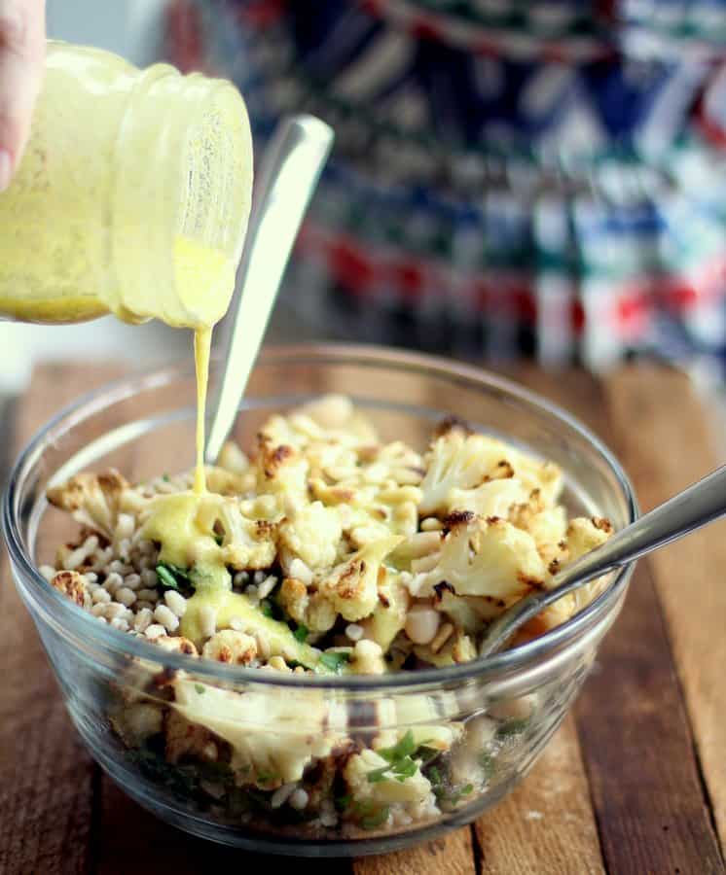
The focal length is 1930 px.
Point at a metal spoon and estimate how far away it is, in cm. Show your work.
Location: (266, 258)
Opposite edges: (207, 462), (307, 115)
Apparent size = √((307 − 207)² + (462 − 115)²) = 361 px
Real size ≈ 13.5 cm
Distance from the camera = focal length × real size ÷ apparent size = 1930 × 13.5 ÷ 361 = 72.2 cm
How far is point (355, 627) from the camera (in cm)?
62.1
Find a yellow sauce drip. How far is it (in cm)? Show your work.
Location: (201, 402)
Opposite edges: (199, 493), (201, 330)
Apparent size = √((201 − 199)² + (493 − 330)²) = 163 px
Real size ≈ 5.5 cm
Distance from the camera = focal length × real size ÷ apparent size = 1930 × 5.5 ÷ 163 = 65.1 cm
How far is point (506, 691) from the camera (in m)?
0.595
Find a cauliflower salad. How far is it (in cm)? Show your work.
Location: (317, 610)
Opposite edges: (123, 668), (609, 524)
Apparent size = √((609 − 123)² + (668 − 524)²) = 507 px
Real size ≈ 16.5 cm
Distance from the camera = focal length × real size ÷ apparent size = 1930 × 16.5 ÷ 507 = 62.8 cm
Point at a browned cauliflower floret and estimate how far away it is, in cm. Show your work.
Location: (479, 469)
Opposite edges: (426, 471), (561, 473)
Apparent size = √((561 − 426)² + (473 − 471)²) = 135 px
Real size ≈ 4.7 cm
Distance from the camera = focal length × real size ÷ apparent size = 1930 × 4.7 ÷ 135 = 67.2 cm
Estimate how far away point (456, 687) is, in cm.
58.2
